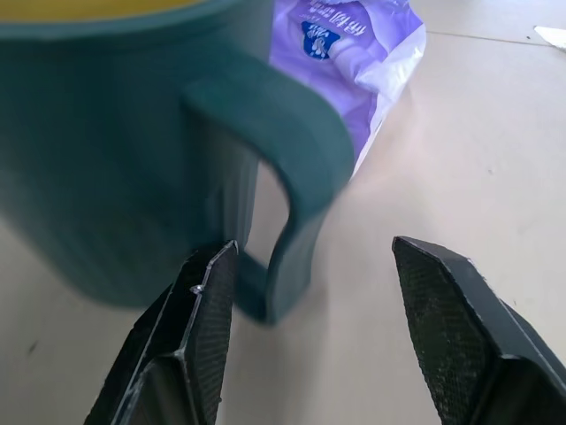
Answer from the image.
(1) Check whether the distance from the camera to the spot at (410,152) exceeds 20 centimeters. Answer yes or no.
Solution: no
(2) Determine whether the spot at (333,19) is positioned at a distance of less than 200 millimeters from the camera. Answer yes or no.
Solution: yes
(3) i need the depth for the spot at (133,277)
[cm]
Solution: 9.4
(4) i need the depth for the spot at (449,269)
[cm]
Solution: 7.2
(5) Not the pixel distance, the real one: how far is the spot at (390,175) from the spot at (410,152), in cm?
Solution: 2.1
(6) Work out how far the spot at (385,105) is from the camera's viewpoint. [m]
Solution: 0.163
